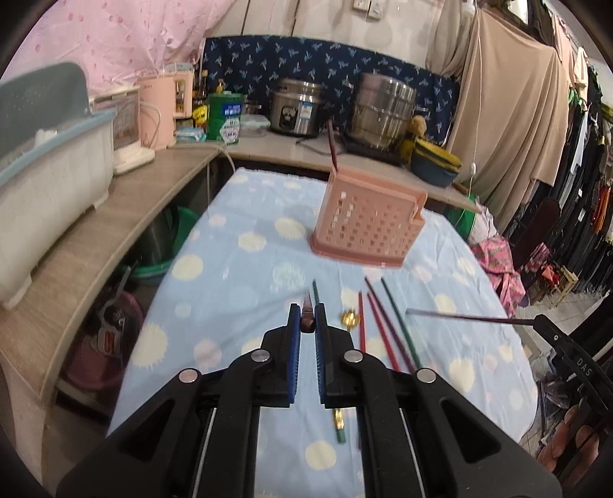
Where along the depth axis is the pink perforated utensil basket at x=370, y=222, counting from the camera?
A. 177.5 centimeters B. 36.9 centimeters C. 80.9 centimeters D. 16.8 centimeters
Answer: B
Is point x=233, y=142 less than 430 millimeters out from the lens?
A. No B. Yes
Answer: A
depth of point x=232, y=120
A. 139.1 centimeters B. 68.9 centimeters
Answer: B
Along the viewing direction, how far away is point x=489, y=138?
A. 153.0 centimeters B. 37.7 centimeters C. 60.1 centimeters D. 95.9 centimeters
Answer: D
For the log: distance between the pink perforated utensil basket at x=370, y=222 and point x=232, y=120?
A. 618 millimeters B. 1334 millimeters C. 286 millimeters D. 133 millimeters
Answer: A
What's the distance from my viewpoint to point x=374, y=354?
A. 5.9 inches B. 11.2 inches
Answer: B
